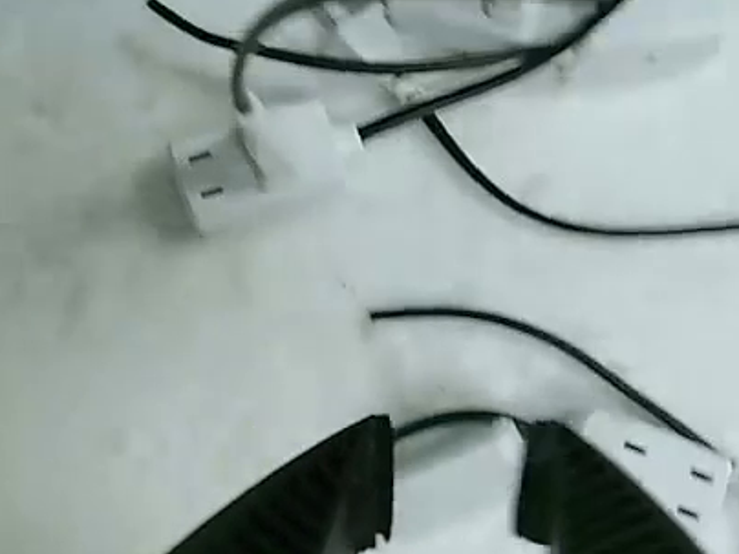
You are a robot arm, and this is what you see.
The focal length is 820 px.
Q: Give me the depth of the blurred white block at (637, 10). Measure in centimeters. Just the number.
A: 27.1
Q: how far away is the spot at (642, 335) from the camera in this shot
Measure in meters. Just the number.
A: 0.262
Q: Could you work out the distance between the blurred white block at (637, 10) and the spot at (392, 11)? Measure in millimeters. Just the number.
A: 80
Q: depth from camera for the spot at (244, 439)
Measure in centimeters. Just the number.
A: 25.5
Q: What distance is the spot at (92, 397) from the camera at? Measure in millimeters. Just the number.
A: 258
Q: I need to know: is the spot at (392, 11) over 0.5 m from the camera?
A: No.
